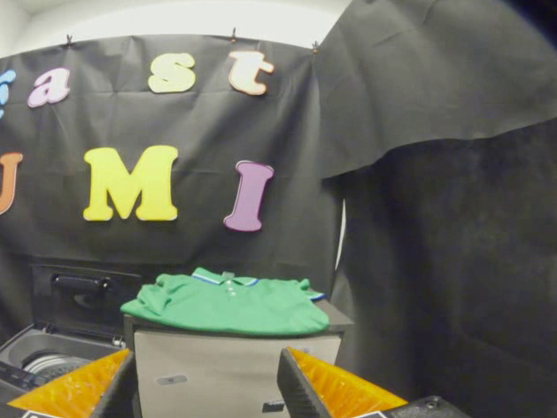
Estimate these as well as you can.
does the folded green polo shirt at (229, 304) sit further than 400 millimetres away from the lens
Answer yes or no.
Yes.

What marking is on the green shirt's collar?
White and blue trim

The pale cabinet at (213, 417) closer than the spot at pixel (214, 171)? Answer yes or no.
Yes.

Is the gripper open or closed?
Open

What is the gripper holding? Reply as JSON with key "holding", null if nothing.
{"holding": null}

